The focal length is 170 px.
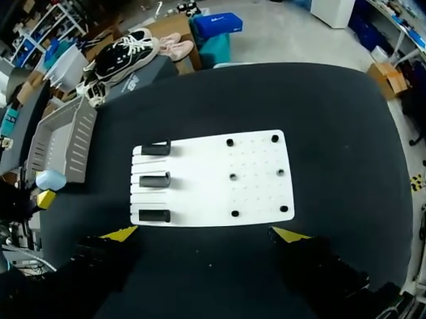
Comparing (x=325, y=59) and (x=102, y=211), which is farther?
(x=325, y=59)

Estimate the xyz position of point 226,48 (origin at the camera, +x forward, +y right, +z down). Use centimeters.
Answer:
(109.4, 10.6, -84.8)

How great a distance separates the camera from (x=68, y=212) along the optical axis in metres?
0.334

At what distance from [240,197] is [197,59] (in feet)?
3.511

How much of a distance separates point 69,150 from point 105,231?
209 mm

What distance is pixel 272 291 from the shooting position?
0.221m

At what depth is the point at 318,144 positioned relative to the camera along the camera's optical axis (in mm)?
280

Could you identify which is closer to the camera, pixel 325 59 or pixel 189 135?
pixel 189 135

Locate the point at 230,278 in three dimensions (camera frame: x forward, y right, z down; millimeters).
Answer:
(241, 32, 204)

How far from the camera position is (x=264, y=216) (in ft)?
0.842

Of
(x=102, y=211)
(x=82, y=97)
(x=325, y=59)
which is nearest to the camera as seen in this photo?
(x=102, y=211)

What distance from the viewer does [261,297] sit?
221mm

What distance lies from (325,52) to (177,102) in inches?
72.95

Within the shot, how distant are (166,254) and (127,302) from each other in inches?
7.19

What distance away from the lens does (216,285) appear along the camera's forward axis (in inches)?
9.48

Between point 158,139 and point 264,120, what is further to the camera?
point 158,139

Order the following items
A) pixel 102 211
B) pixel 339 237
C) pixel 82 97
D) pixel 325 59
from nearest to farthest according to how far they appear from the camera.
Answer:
pixel 339 237 → pixel 102 211 → pixel 82 97 → pixel 325 59

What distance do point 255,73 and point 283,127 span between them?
0.148 metres

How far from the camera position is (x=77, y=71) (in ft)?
3.531

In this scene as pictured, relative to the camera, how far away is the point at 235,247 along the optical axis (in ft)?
0.840

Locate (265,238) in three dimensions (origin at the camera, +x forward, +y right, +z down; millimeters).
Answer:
(252, 89, 130)

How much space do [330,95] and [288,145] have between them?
0.593ft

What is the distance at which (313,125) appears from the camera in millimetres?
291
